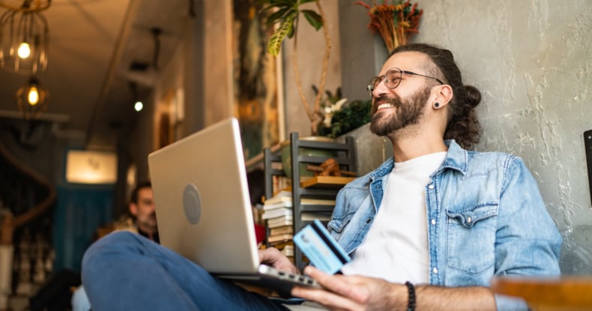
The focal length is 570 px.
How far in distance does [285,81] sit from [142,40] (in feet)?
11.9

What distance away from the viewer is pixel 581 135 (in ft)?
5.62

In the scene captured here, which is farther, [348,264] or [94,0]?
[94,0]

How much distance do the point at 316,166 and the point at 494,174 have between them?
1.17 meters

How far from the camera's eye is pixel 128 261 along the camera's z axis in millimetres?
1195

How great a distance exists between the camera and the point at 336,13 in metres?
3.46

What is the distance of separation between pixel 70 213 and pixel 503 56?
468 inches

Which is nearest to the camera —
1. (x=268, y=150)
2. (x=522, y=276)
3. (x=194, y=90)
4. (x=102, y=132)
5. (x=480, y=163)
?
(x=522, y=276)

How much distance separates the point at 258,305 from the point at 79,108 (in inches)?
392

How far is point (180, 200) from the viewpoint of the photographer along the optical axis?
153cm

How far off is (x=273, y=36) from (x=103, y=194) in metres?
11.0

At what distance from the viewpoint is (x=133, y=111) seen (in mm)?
9906

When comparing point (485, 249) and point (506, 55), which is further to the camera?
point (506, 55)

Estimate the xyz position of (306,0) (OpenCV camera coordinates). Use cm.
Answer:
(5, -79, 290)

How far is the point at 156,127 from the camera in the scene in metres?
8.27

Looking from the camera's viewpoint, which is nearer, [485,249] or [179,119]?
[485,249]

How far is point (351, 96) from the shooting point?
9.65ft

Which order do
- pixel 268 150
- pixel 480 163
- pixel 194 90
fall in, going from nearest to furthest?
pixel 480 163
pixel 268 150
pixel 194 90

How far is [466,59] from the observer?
2.25m

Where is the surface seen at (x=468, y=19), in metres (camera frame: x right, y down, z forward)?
(0.68, -0.54, 2.26)

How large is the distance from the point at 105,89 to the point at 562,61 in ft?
28.0

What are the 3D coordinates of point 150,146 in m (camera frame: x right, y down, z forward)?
(-2.21, -0.14, 8.66)

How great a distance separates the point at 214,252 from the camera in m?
1.38
